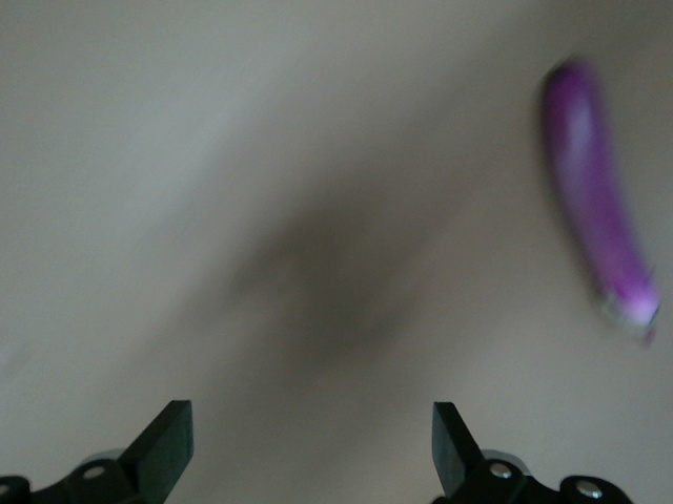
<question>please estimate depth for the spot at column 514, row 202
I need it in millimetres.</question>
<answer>311 millimetres.</answer>
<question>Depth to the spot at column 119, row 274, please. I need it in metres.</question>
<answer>0.270 metres.</answer>
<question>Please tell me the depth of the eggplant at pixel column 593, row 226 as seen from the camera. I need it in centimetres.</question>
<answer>29.4 centimetres.</answer>
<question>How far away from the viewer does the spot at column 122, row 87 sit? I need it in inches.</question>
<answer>9.6 inches.</answer>
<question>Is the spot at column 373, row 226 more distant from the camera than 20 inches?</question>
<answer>No.</answer>
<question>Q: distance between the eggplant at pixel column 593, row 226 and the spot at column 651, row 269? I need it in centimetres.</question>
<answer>10.8 centimetres.</answer>
